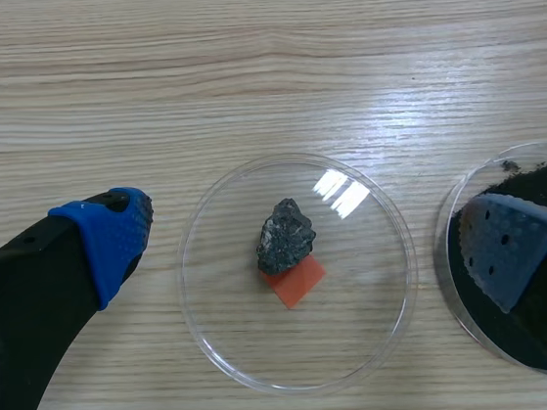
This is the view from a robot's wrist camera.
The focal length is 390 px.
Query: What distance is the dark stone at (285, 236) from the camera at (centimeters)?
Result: about 14.8 cm
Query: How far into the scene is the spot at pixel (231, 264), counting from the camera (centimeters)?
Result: about 16.3 cm
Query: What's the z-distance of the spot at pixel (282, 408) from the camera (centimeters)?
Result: about 15.1 cm
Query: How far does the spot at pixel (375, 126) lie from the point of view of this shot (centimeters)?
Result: about 17.8 cm
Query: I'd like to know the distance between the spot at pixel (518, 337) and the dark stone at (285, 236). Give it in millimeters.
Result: about 102 mm
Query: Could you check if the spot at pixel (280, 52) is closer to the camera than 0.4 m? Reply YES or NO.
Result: YES
